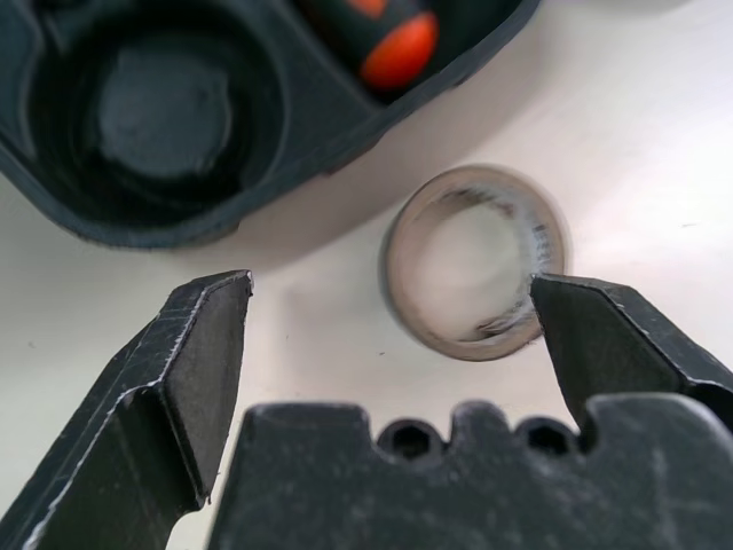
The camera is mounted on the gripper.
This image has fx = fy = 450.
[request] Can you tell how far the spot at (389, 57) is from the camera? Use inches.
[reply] Estimated at 4.4in.
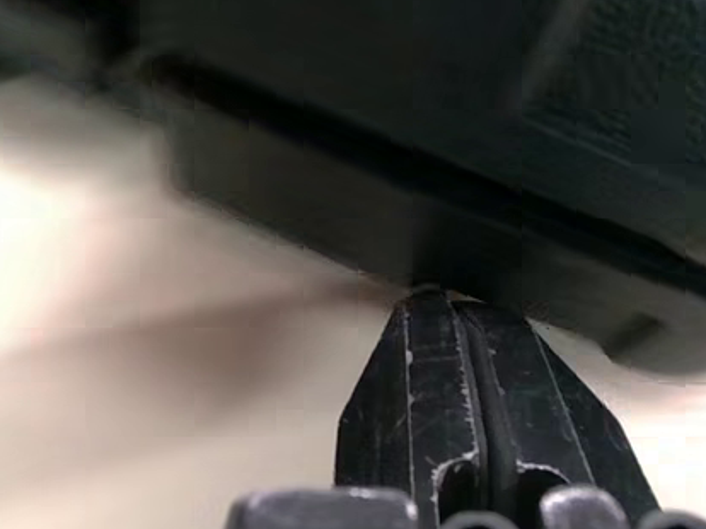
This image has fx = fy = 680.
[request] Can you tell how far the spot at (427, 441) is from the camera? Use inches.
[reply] Estimated at 2.4in.
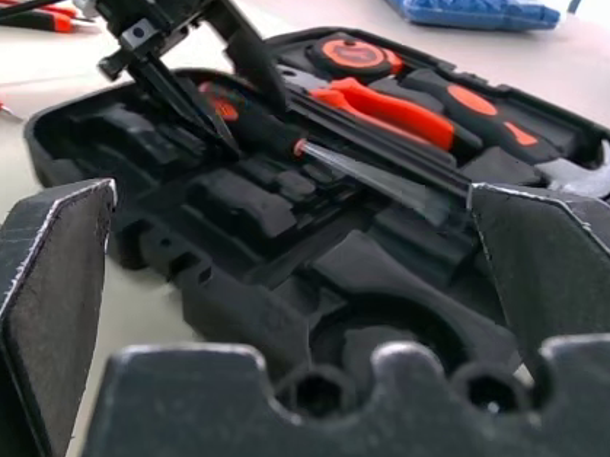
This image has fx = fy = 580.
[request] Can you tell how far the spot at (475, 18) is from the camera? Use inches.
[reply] Estimated at 23.1in.
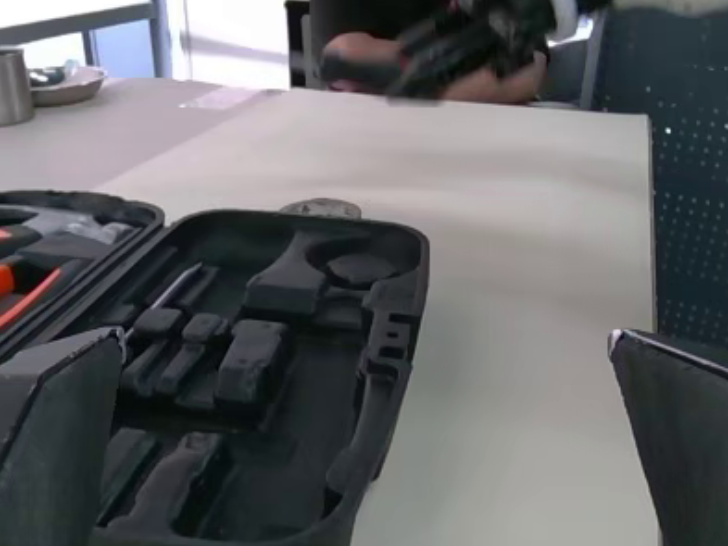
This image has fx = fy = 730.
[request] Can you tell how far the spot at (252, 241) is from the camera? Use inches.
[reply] Estimated at 15.7in.
